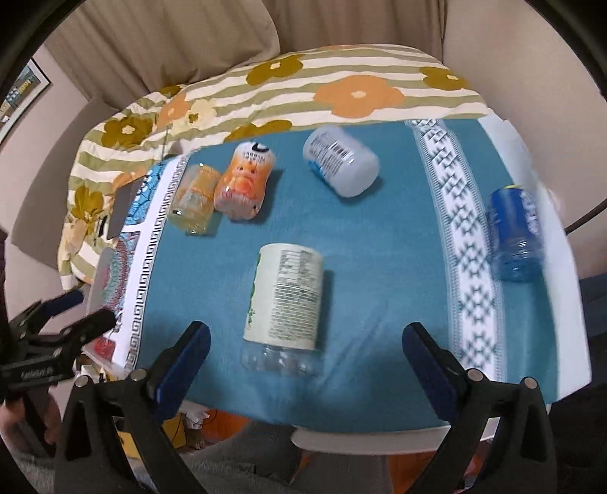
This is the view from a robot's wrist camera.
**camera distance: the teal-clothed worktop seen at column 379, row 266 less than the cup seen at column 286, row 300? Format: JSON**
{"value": false}

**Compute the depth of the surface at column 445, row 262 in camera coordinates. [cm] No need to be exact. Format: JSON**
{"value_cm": 22}

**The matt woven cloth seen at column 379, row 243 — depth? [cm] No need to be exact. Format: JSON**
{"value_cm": 24}

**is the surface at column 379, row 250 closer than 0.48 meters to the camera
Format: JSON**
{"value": true}

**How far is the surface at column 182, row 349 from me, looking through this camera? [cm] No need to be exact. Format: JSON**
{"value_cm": 8}

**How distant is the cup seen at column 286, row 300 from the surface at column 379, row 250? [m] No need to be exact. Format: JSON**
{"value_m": 0.12}

